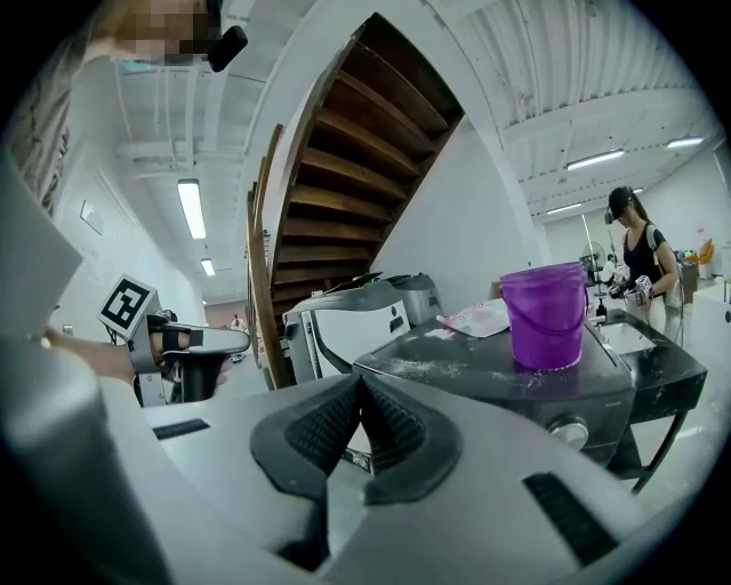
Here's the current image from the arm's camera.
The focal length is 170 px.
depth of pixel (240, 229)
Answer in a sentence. Its depth is about 2.33 m.
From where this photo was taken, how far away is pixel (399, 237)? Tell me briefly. Looks like 1.75 m.
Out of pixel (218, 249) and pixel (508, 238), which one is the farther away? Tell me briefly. Pixel (218, 249), I'd say.
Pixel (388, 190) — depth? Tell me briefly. 1.41 m.
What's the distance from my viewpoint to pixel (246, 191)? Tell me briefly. Around 1.46 m.
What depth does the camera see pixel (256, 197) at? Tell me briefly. 1.30 m or so.
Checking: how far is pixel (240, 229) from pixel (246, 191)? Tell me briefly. 1.15 m
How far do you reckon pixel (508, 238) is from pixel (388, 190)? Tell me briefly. roughly 1.09 m
